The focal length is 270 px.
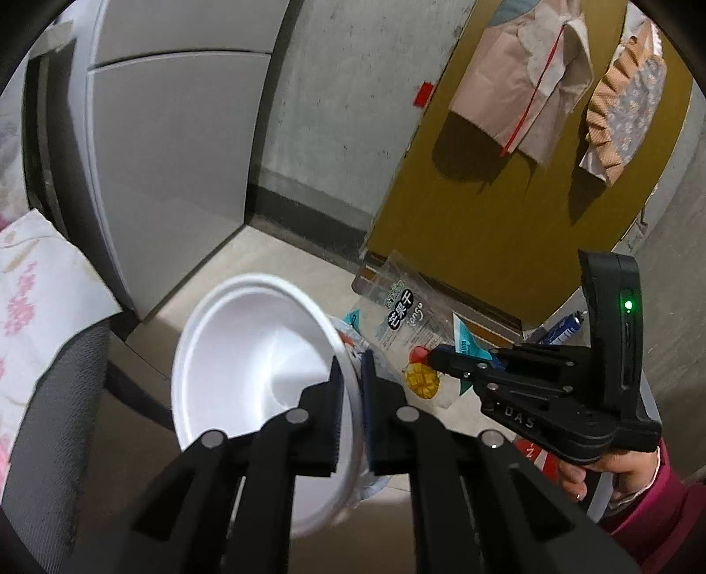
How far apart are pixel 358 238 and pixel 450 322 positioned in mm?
741

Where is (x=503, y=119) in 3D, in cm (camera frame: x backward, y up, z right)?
(-41.7, 37.7, 32.1)

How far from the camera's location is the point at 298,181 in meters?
0.825

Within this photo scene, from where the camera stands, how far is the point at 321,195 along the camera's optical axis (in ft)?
2.750

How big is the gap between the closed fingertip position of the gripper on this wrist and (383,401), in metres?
0.044

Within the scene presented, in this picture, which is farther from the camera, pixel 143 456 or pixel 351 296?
pixel 351 296

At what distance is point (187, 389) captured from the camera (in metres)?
0.163

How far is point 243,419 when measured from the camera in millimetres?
171

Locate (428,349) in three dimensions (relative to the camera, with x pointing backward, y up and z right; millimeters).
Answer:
(-216, -43, 63)

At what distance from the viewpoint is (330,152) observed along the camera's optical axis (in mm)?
733

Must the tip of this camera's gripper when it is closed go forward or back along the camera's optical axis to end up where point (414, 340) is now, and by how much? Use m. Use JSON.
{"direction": "forward", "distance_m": 0.096}

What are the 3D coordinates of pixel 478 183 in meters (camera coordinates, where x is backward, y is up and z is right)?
(-0.617, 0.300, 0.332)

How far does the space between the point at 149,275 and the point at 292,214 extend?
21.30 inches

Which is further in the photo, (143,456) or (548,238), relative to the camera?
(548,238)

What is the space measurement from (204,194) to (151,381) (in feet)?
1.570

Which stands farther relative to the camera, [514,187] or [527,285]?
[527,285]

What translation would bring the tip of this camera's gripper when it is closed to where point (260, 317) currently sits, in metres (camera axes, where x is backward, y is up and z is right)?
(-0.047, 0.021, -0.062)

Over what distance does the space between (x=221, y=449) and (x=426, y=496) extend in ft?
0.176

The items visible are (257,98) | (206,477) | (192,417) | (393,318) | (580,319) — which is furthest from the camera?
(580,319)

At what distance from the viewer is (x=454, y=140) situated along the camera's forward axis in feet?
1.837

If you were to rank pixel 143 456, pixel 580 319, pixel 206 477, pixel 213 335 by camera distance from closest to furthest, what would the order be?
pixel 206 477 < pixel 213 335 < pixel 143 456 < pixel 580 319

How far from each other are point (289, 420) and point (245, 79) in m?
0.723

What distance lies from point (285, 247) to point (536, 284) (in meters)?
0.867

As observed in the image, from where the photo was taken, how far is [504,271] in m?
0.770

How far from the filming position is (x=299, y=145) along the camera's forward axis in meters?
0.738

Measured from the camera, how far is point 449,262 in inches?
32.06

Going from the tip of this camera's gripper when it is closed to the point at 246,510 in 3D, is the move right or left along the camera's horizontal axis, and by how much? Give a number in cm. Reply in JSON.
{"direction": "left", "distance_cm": 2.2}
